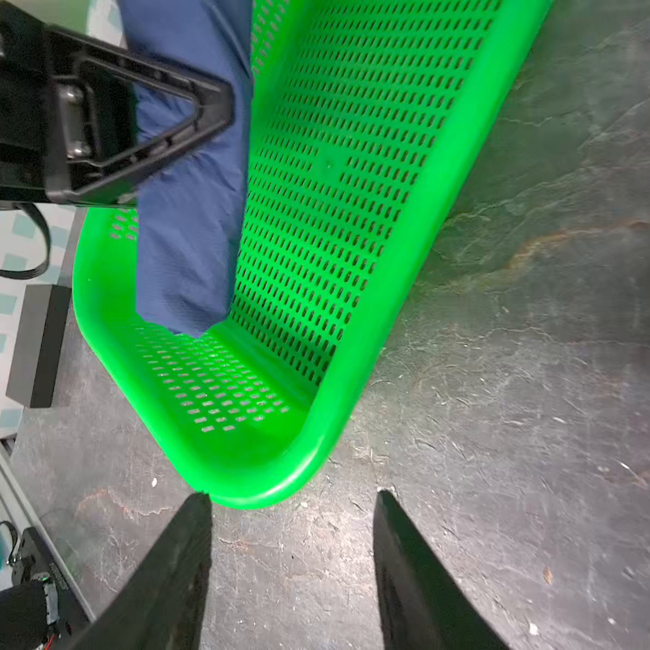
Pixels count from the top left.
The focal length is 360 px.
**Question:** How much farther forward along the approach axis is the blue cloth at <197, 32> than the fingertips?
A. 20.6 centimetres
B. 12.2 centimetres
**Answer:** B. 12.2 centimetres

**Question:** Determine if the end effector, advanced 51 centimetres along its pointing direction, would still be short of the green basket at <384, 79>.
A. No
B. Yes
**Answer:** A. No

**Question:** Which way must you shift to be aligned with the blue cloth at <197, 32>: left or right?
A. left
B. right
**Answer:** A. left

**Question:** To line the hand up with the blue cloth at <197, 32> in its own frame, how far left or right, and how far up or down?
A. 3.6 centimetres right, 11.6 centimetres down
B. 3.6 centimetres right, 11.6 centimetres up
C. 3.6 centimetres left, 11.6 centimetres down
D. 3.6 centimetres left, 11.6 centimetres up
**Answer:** D. 3.6 centimetres left, 11.6 centimetres up

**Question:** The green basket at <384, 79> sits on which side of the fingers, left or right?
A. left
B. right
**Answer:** B. right

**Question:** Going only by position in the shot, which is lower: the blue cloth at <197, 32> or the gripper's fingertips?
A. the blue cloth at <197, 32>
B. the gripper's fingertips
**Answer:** B. the gripper's fingertips

